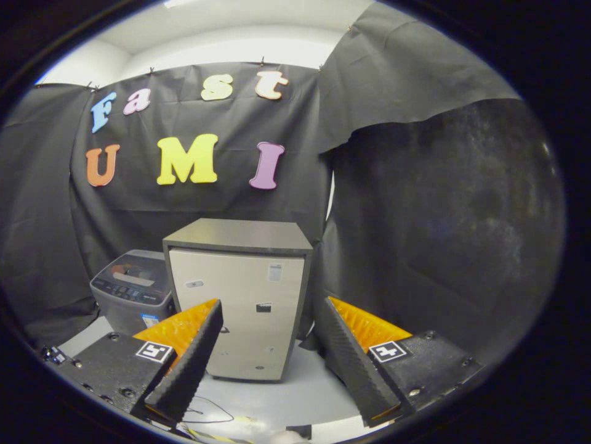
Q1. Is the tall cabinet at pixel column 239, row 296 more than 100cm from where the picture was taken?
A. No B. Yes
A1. A

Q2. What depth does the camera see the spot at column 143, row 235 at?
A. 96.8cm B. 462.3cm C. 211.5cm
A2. A

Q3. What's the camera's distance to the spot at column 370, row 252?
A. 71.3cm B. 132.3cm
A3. A

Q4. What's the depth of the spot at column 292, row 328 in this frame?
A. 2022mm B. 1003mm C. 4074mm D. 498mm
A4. D

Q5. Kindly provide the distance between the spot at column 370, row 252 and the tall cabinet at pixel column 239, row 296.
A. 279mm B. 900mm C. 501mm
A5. C

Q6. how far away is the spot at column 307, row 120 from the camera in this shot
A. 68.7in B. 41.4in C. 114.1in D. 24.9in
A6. B

